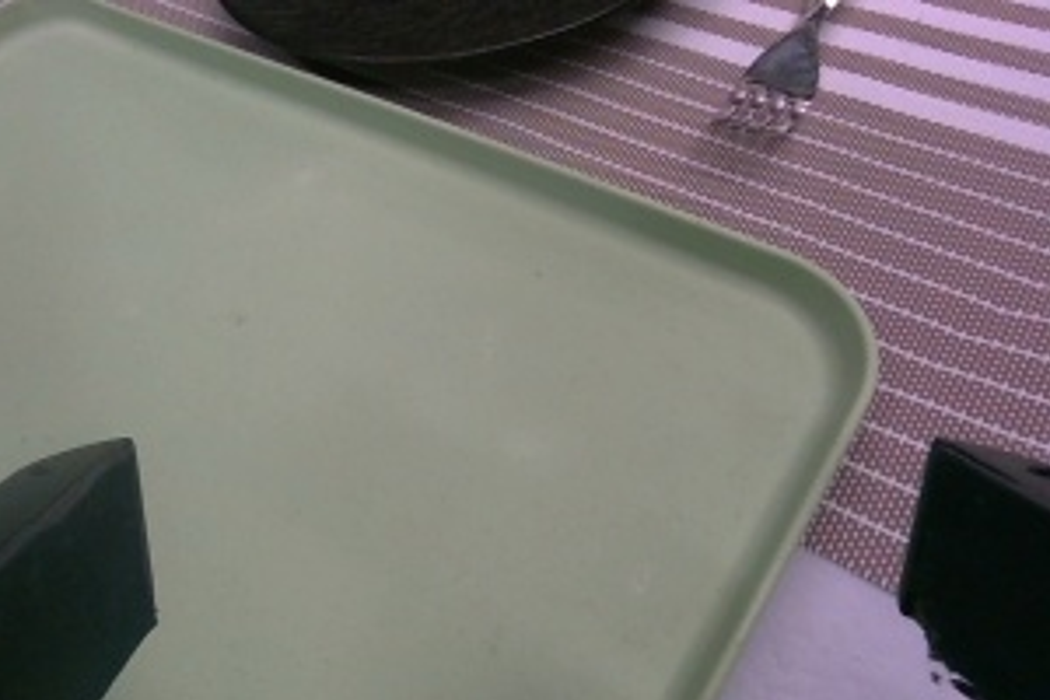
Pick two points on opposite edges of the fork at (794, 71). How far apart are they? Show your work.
Actual size ≈ 2.2 cm
Opposite edges: (761, 53), (816, 84)
Size in the image = √((816 - 761)² + (84 - 53)²) = 63 px
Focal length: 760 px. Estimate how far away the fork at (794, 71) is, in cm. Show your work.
Depth = focal length · actual size / size in the image = 760 · 2.2 / 63 = 26.5 cm
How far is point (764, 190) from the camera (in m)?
0.234
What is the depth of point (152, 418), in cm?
22.3
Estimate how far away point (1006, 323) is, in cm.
20.1
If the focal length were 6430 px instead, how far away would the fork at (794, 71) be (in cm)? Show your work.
Depth = focal length · actual size / size in the image = 6430 · 2.2 / 63 = 224.5 cm
